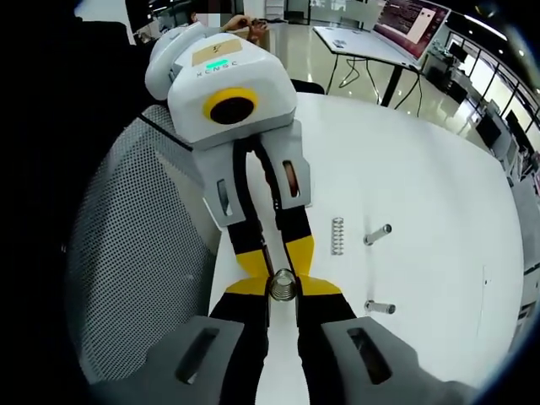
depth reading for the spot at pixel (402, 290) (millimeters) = 190
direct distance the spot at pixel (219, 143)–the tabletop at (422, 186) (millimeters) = 365
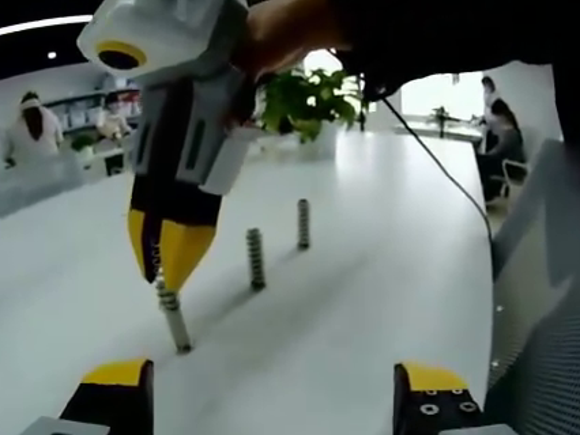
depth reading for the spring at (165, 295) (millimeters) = 171
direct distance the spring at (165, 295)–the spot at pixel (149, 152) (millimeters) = 93
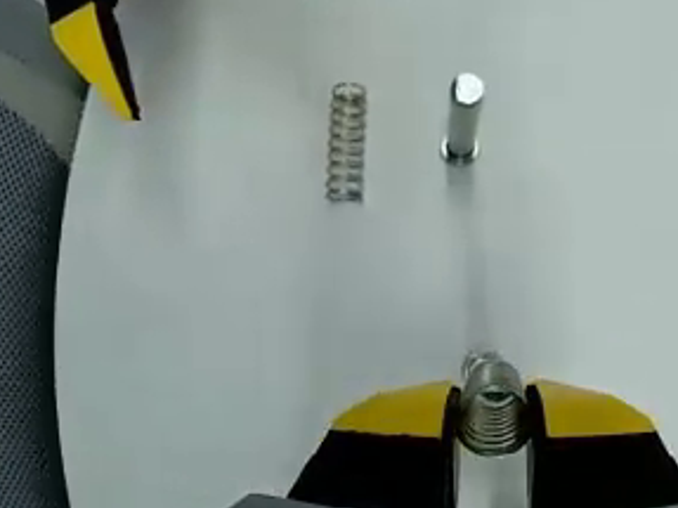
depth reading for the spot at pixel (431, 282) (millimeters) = 203
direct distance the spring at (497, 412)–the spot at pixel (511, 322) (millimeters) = 90
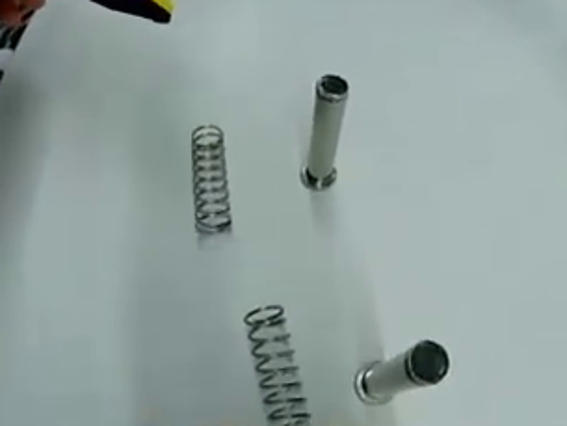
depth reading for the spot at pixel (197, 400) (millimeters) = 131
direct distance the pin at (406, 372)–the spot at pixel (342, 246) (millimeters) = 79
